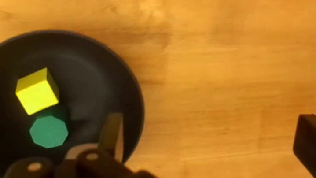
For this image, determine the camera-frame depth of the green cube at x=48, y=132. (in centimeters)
Roughly 34.1 cm.
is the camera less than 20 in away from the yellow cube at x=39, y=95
Yes.
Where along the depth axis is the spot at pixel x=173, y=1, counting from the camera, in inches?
Roughly 13.7 in.
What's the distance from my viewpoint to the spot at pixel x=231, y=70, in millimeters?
Roughly 393 mm.
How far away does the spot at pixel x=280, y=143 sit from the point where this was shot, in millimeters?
Roughly 447 mm.
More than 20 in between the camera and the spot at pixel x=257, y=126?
No.
